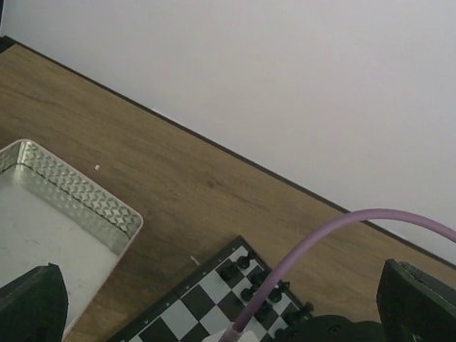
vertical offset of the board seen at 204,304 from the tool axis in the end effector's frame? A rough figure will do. 0.27 metres down
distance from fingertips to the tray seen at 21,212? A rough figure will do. 0.39 metres
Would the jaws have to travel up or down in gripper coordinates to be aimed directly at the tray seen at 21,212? down
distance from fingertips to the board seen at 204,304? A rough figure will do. 0.37 metres
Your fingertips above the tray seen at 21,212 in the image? no
